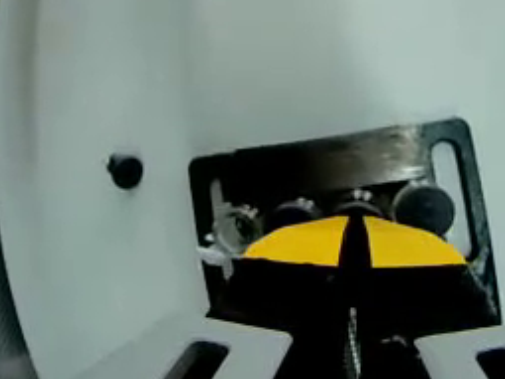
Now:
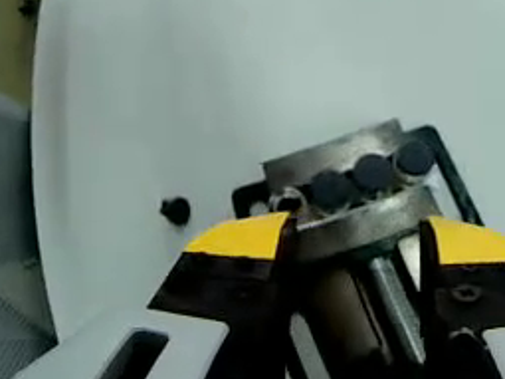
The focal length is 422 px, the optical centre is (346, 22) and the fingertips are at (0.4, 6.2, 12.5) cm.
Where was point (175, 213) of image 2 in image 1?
[124, 174]
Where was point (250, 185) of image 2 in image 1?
[210, 157]
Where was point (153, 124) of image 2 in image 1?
[117, 58]
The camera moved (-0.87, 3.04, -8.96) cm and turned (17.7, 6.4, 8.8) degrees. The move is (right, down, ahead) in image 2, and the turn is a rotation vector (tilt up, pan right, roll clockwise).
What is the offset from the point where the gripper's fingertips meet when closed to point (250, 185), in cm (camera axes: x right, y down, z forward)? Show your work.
Same point in image 1: (210, 157)
Lens distortion: noticeable, but triangulation still works here
Without the rotation = (210, 157) rotated by (-17.7, -6.4, -8.8) degrees = (164, 363)
Disparity in y = 363 - 185 = 178 px
Pixels from centre = 363 - 22 = 341 px
Depth = (focal length * move down - pixels from centre * move ahead) / disparity = (422 * 3.04 - 341 * (-8.96)) / 178 = (1282.88 - (-3055.36)) / 178 = 4338.24 / 178 = 24.4 cm
Right of the camera: about -6.0 cm
Down from the camera: about 10.1 cm
From the fingertips = (right, down, depth) - fingertips = (-6.0, 10.1, 24.4) - (0.4, 6.2, 12.5) = (-6.4, 3.9, 11.9) cm
Between the fingers? no
